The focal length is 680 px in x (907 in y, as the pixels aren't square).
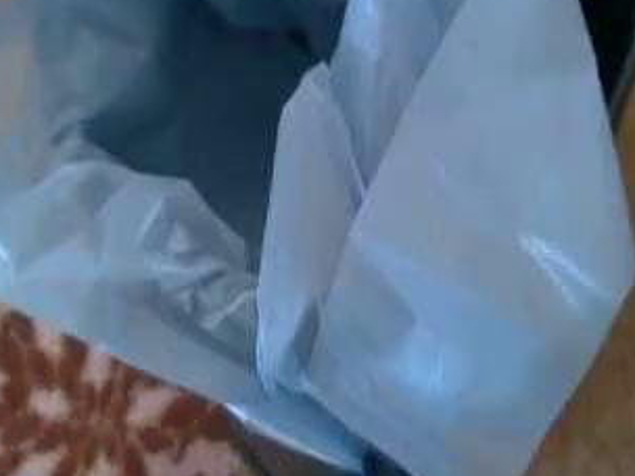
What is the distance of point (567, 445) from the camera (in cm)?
41.1

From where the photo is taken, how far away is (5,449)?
0.463 metres

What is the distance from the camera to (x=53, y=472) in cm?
45.1

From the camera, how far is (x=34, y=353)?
19.24 inches

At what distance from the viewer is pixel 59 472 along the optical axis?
1.479 feet

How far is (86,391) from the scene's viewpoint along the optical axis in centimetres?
46.9

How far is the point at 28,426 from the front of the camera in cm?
46.7

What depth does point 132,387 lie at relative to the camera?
466mm
